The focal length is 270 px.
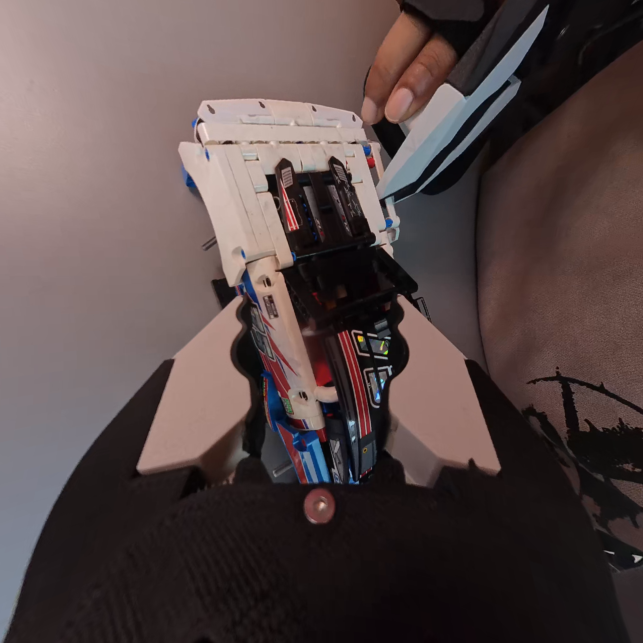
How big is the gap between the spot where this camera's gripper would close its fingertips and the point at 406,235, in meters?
0.139

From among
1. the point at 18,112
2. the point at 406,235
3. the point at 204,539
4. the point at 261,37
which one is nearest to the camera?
the point at 204,539

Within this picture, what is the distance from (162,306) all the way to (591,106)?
0.361m

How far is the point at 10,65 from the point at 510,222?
1.199ft

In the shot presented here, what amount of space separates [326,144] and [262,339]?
117mm

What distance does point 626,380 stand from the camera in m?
0.208

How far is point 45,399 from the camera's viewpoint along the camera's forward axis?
130mm

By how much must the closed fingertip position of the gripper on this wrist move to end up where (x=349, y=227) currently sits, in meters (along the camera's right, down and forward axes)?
(0.016, -0.040, 0.002)

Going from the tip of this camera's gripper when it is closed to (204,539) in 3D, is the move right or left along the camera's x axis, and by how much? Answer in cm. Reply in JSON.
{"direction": "left", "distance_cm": 2.0}

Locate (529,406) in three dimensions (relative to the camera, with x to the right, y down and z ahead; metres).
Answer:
(0.210, 0.086, 0.272)

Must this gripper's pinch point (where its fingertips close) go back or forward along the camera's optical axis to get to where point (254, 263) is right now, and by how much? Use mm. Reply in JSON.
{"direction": "back", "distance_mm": 20}

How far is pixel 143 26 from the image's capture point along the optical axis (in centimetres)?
15.1

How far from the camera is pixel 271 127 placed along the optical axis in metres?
0.139

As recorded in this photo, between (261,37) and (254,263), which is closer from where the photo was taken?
(254,263)

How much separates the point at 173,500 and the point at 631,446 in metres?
0.321

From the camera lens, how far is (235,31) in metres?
0.176

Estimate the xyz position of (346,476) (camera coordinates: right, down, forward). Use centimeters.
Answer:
(1.3, 7.8, 13.6)

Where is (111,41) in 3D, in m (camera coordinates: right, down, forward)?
(-0.113, -0.150, 0.144)

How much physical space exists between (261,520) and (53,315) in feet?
0.498

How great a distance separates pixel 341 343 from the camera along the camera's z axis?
0.412ft

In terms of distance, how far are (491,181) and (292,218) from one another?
267mm

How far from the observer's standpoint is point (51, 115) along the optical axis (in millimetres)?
133

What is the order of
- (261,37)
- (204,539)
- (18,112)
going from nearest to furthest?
(204,539) < (18,112) < (261,37)

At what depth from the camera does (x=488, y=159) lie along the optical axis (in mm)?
313

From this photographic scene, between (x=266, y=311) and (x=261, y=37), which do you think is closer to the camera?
(x=266, y=311)

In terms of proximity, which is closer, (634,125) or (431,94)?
(431,94)

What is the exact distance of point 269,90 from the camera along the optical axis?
186mm
